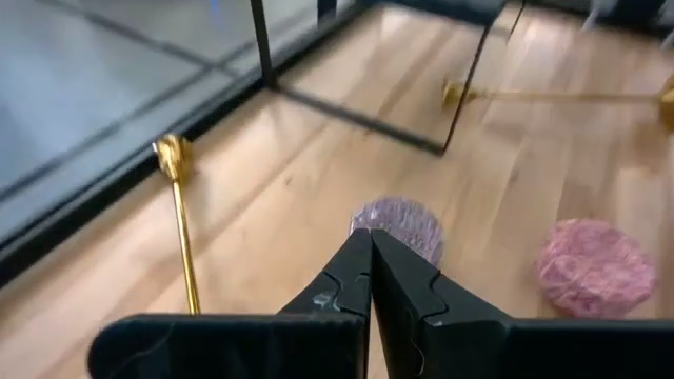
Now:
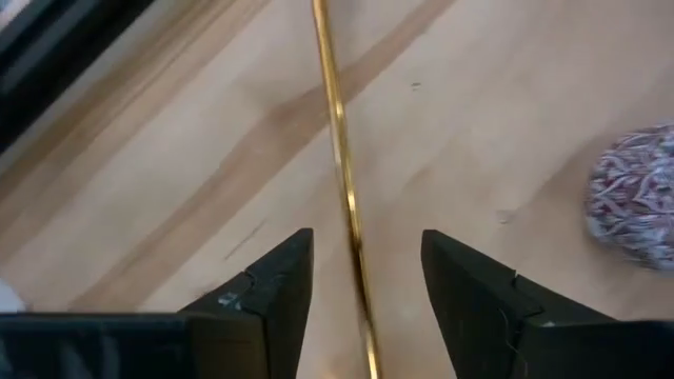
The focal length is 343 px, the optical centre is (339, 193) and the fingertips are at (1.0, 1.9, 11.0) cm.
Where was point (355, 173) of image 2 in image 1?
[201, 295]
